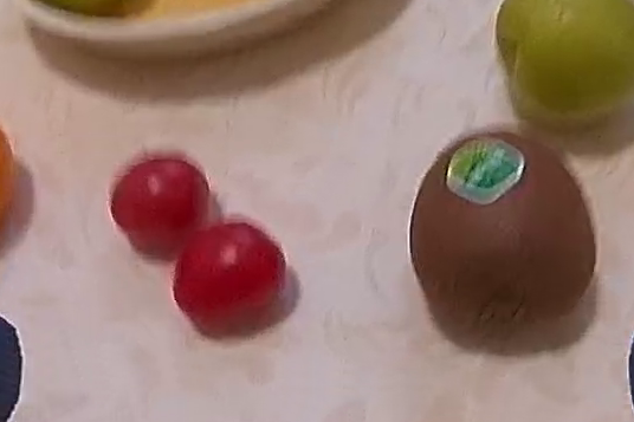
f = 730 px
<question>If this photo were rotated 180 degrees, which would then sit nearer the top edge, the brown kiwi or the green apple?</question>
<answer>The brown kiwi</answer>
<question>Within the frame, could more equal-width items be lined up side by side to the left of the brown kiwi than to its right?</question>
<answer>Yes</answer>
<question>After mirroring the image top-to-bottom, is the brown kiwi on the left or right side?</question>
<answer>Right</answer>
